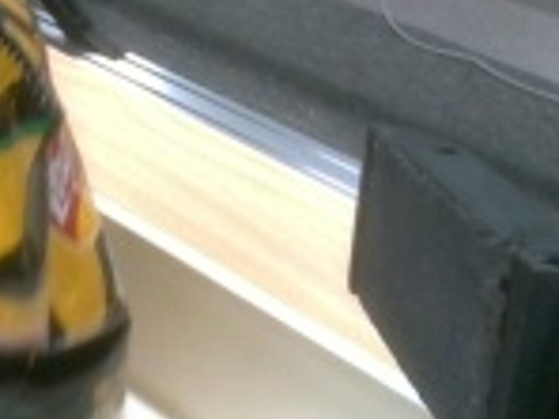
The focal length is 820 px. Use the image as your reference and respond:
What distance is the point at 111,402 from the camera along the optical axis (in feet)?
0.641

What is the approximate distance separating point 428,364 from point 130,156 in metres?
0.320

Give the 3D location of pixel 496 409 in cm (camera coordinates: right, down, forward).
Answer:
(1.9, 1.8, 8.4)

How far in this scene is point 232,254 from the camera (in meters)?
0.370

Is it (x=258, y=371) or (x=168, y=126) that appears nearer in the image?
(x=258, y=371)

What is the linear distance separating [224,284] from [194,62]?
4.195 ft

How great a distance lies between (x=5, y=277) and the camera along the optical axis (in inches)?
6.24

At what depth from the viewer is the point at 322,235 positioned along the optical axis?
0.383 meters

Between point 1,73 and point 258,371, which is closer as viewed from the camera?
point 1,73

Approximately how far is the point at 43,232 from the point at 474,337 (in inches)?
3.86

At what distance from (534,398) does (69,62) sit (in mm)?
390

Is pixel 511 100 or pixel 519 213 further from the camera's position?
pixel 511 100

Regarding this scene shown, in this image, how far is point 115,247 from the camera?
10.80 inches

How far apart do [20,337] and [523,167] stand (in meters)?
1.327

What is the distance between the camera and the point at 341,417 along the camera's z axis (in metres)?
0.260

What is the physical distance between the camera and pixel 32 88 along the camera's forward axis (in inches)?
6.11

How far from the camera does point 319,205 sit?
39.3 centimetres

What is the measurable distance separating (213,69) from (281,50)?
139mm

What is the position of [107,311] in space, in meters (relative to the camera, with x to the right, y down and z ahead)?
(-0.037, 0.022, 0.177)

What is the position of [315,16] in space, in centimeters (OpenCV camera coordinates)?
(6.5, -37.2, 161.6)

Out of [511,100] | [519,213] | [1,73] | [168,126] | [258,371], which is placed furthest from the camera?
[511,100]

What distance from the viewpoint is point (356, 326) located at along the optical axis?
1.165ft

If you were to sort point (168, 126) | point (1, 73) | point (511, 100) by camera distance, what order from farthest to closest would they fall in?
point (511, 100) > point (168, 126) > point (1, 73)
